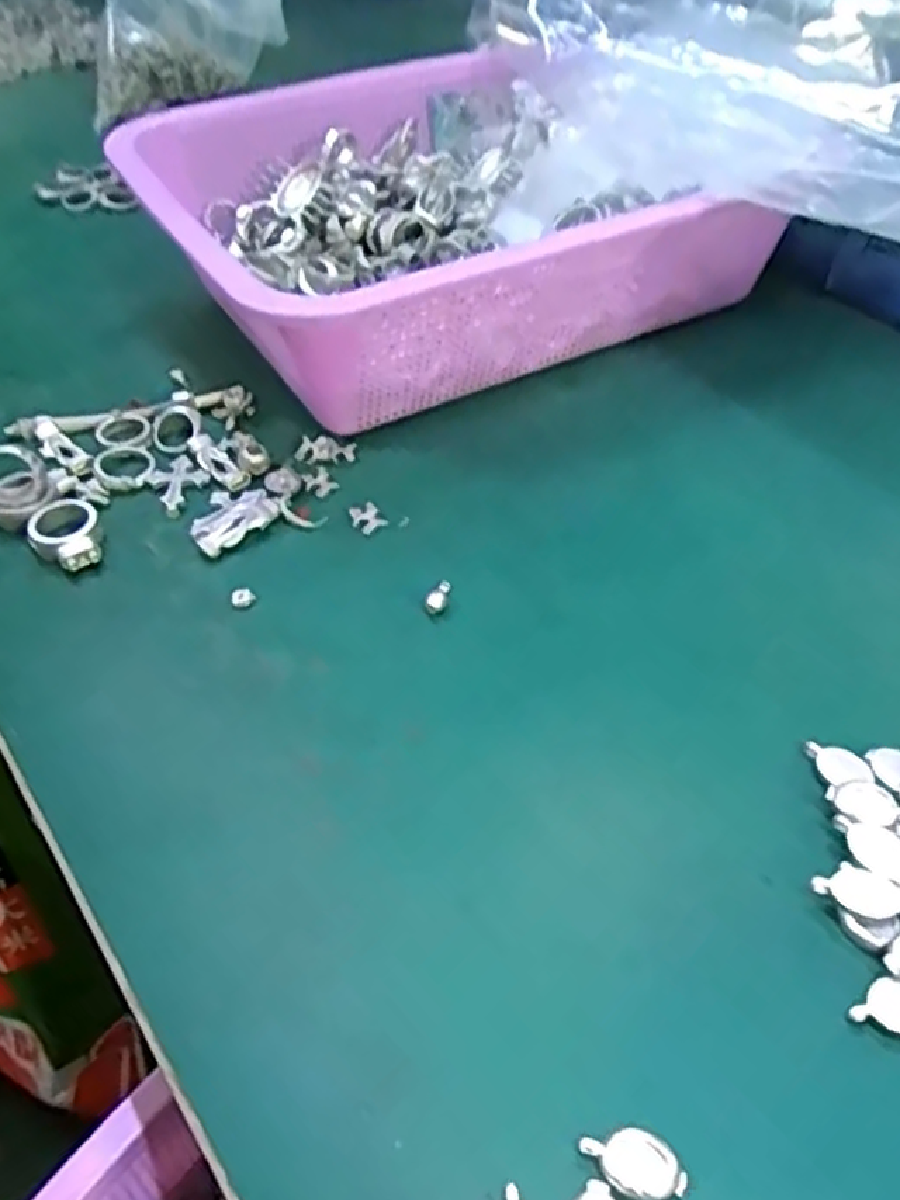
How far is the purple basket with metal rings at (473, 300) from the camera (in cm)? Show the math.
Edge pixels: (106, 138), (785, 228)
Actual size ≈ 33.7 cm
Apparent size = sqrt((785 - 106)^2 + (228 - 138)^2) = 685 px
Focal length ≈ 920 px
Distance from the camera = focal length * actual size / apparent size = 920 * 33.7 / 685 = 45.3 cm
